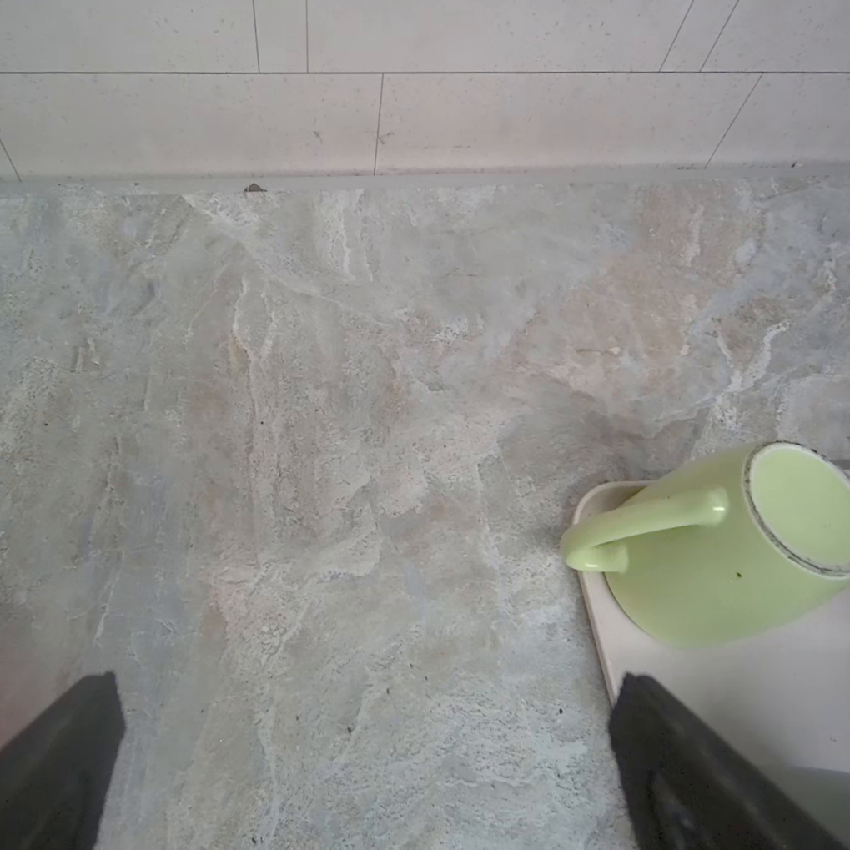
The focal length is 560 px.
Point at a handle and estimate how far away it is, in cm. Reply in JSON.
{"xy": [595, 539], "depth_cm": 27.8}
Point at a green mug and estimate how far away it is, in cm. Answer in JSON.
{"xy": [739, 542], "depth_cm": 24.0}
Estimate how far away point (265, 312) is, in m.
0.40
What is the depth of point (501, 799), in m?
0.27
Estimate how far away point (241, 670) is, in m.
0.29
